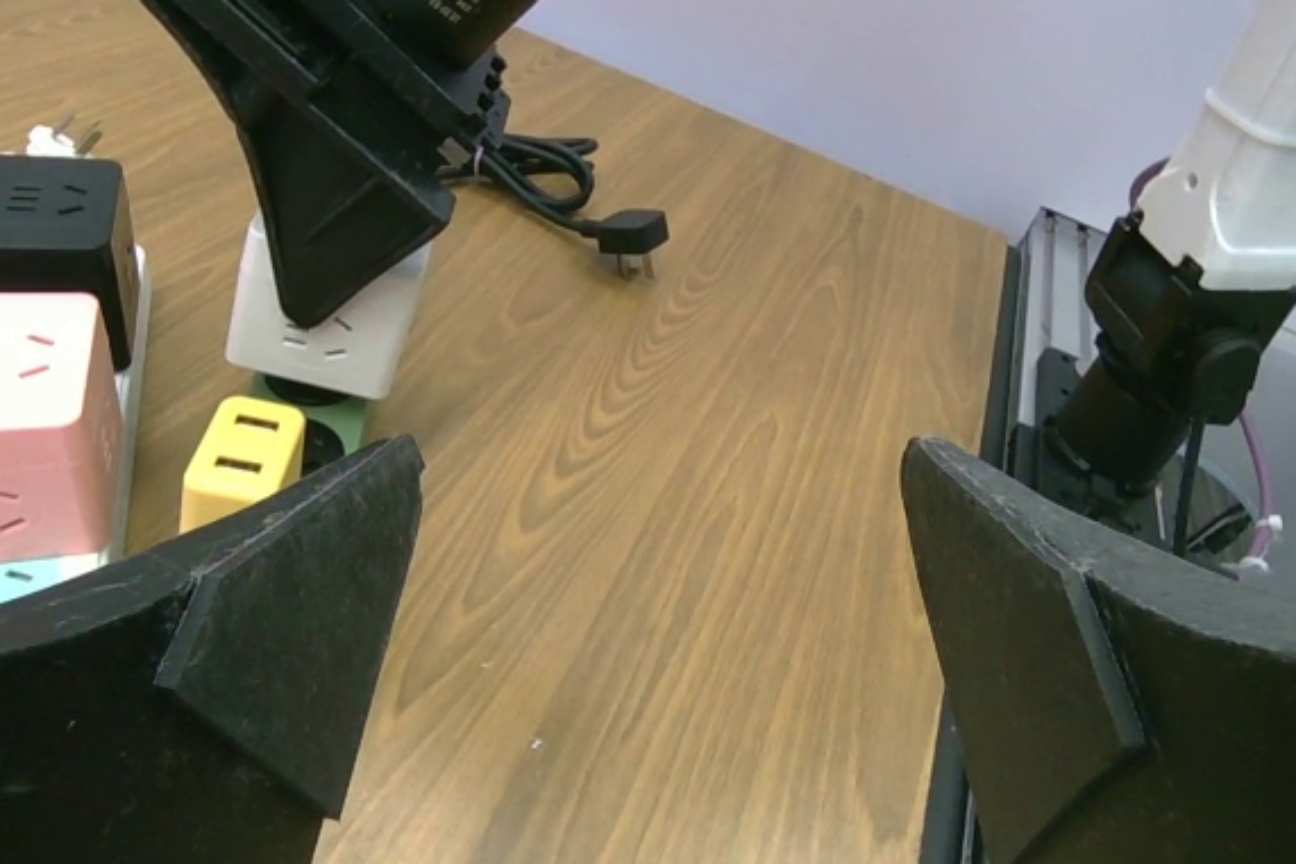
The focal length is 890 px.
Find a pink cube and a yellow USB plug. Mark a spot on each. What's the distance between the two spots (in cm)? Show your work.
Pink cube: at (41, 402), depth ~ 24.7 cm
Yellow USB plug: at (248, 456), depth ~ 26.2 cm
Gap across the image ~ 5.3 cm
Depth gap = 26.2 - 24.7 = 1.5 cm
Straight-line distance = sqrt(gap across the image**2 + depth gap**2) = sqrt(5.3**2 + 1.5**2) = 5.5 cm
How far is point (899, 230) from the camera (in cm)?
68.7
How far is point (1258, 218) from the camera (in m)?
0.39
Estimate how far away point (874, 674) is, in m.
0.36
